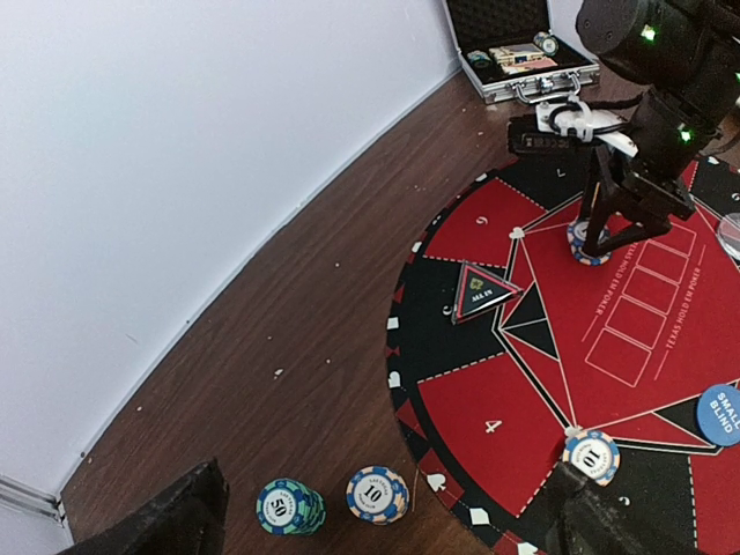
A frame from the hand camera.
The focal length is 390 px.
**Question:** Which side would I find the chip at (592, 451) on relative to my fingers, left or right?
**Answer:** Right.

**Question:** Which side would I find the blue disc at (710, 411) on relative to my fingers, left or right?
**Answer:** Right.

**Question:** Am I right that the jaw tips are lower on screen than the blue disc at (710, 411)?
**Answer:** Yes.

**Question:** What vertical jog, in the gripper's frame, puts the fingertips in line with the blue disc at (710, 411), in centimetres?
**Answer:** Down: 7.9 centimetres.

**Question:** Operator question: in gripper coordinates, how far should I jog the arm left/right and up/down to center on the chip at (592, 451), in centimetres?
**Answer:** Right: 13.9 centimetres, down: 10.2 centimetres.

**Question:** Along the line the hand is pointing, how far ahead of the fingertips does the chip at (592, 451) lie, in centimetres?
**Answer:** 9.3 centimetres.

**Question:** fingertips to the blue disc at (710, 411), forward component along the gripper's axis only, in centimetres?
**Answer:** 8.9 centimetres.

